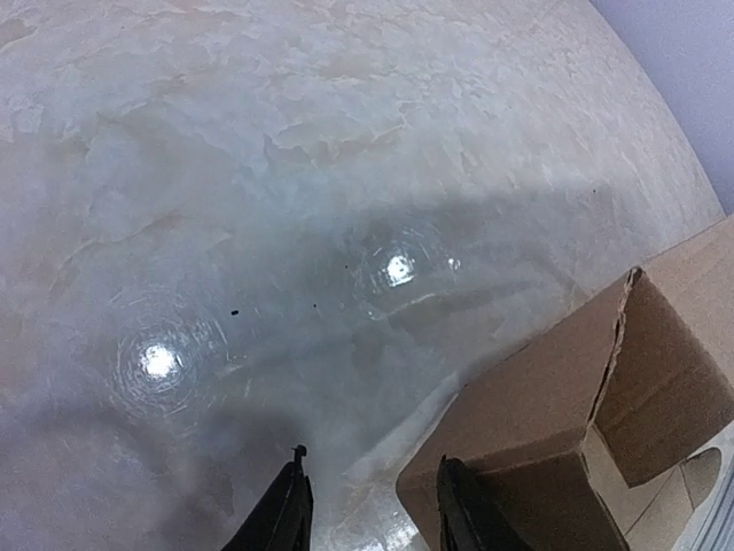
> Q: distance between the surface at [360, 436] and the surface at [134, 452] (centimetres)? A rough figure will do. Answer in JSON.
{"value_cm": 8}
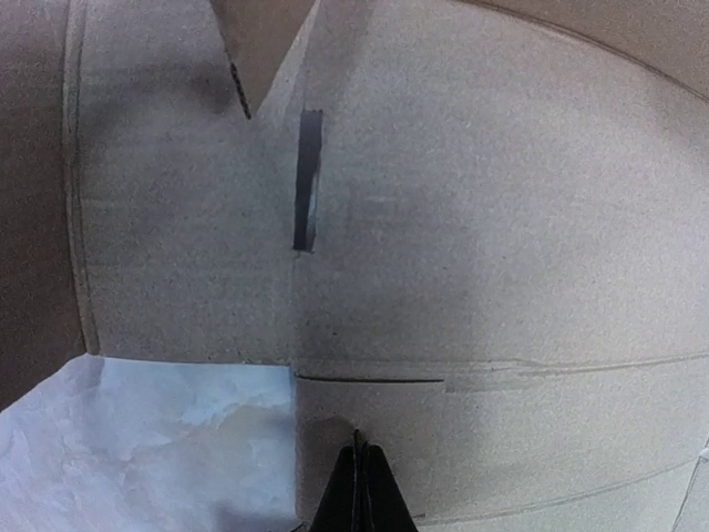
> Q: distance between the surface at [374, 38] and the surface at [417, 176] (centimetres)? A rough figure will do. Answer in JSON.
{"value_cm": 4}
